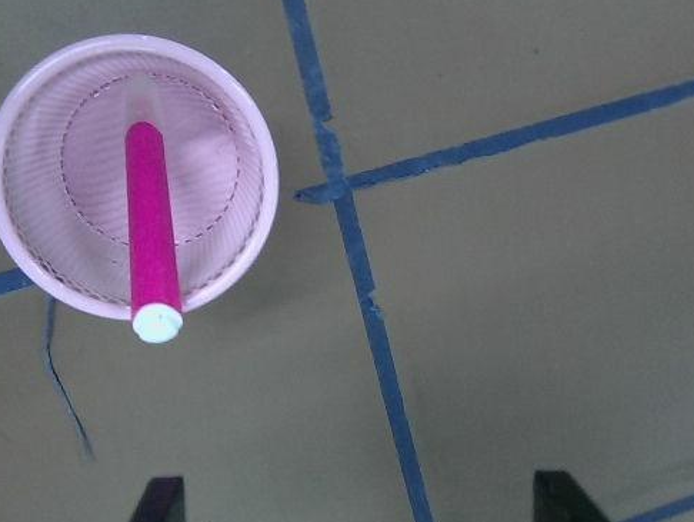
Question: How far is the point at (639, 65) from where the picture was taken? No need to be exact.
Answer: Approximately 34 cm.

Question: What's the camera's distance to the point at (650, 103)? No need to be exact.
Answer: Approximately 35 cm.

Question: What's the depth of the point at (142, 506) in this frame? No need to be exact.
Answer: Approximately 13 cm.

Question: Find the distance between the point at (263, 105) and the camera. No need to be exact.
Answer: Approximately 30 cm.

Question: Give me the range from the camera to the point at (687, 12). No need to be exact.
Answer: Approximately 34 cm.

